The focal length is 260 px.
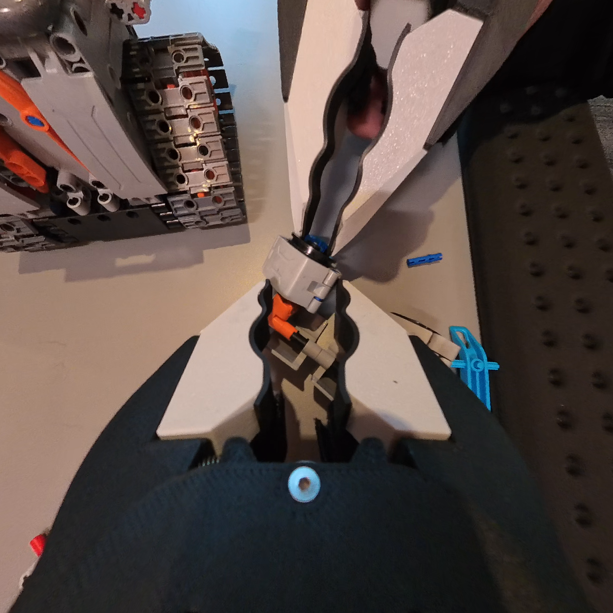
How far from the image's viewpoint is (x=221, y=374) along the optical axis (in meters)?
0.077

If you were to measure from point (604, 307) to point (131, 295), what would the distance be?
29.5 cm

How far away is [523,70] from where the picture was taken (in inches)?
7.78

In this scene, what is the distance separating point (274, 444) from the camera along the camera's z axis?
0.149 meters

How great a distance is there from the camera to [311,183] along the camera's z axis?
12.6 cm

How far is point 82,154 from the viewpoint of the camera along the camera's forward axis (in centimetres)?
10.8

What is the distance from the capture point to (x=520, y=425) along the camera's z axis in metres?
0.141

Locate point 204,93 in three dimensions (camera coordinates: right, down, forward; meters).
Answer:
(-0.050, -0.105, 0.127)

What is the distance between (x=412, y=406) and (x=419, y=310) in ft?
0.386

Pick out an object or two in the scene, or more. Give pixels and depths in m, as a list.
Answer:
- grey motor block [300, 275]: 0.130 m

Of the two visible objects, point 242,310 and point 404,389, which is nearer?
point 404,389

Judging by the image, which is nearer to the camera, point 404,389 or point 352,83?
point 404,389

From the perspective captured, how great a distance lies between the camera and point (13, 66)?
88mm

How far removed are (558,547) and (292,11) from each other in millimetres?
178

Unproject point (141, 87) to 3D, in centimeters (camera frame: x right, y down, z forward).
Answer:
(-7.8, -10.4, 12.2)

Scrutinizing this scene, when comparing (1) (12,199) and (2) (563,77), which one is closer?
(1) (12,199)

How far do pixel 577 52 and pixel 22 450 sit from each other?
0.448 m

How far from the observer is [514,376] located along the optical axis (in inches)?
5.83
